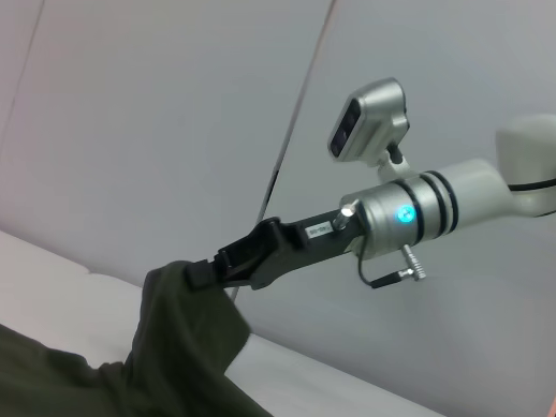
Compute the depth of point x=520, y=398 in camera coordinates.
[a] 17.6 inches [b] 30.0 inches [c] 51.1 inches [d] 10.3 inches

b

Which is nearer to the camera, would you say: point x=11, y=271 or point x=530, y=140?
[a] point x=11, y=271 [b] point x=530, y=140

b

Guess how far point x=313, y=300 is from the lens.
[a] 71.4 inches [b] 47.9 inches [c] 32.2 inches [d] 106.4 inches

c

